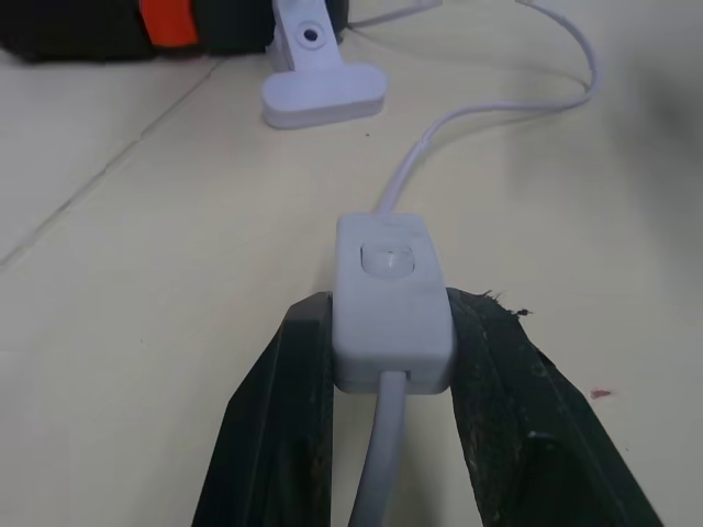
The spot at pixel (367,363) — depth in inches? 3.1 inches
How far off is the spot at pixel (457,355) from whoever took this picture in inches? 3.1 inches
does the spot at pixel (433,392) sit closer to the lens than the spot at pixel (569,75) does yep
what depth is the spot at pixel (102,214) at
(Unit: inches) 7.7 inches
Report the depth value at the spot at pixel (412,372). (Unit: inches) 3.2 inches
